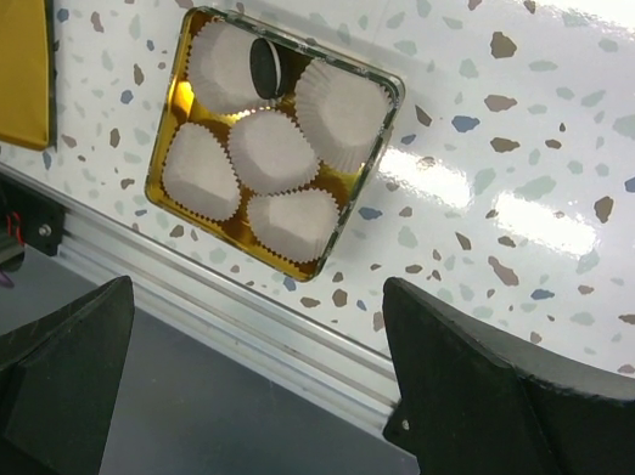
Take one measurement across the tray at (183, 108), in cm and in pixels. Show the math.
Actual size: about 17.9 cm
Opposite edges: (222, 238), (302, 39)
Apparent size = sqrt((302 - 222)^2 + (238 - 39)^2) = 214 px
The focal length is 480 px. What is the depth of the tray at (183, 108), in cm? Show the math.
Distance = focal length * actual size / apparent size = 480 * 17.9 / 214 = 40.1 cm
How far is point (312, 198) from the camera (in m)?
0.390
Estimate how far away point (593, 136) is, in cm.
32.6
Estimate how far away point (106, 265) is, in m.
0.545
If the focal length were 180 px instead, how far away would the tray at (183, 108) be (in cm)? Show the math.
Distance = focal length * actual size / apparent size = 180 * 17.9 / 214 = 15.1 cm
